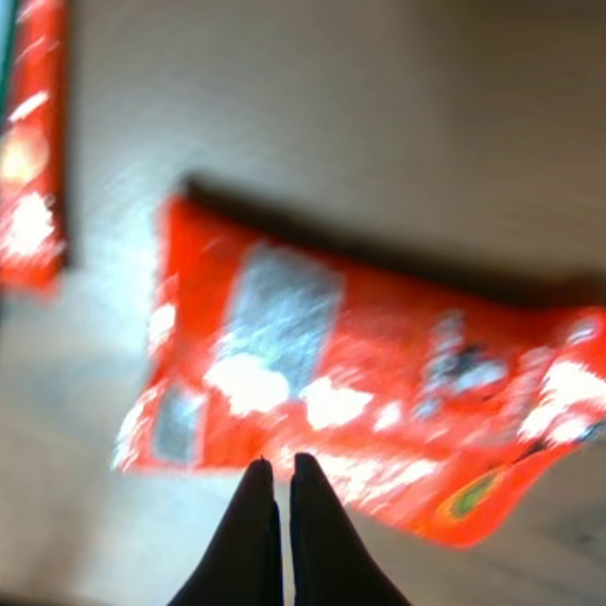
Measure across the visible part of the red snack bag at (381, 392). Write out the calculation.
Physical size ≈ 15.0 cm
Edges: (152, 333), (578, 444)
Apparent size = √((578 − 152)² + (444 − 333)²) = 440 px
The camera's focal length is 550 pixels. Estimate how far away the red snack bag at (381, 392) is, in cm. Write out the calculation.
Depth = focal length × physical size / apparent size = 550 × 15.0 / 440 = 18.8 cm
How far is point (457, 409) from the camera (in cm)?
17.4
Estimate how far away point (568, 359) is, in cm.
16.9
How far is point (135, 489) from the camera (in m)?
0.253
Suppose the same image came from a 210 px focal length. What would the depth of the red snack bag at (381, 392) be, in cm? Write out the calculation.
Depth = focal length × physical size / apparent size = 210 × 15.0 / 440 = 7.2 cm
